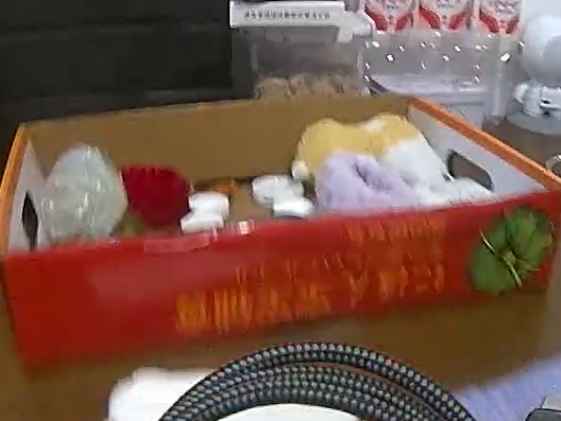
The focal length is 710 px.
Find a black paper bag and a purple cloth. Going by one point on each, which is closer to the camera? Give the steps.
Black paper bag: at (95, 2), depth ≈ 56.3 cm
Purple cloth: at (352, 182), depth ≈ 44.1 cm
Compare the depths: 44.1 < 56.3
Closer: purple cloth
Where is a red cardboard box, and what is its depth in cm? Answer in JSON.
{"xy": [101, 297], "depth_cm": 33.8}
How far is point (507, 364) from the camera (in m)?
0.371
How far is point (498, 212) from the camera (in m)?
0.395
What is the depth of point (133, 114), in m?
0.519
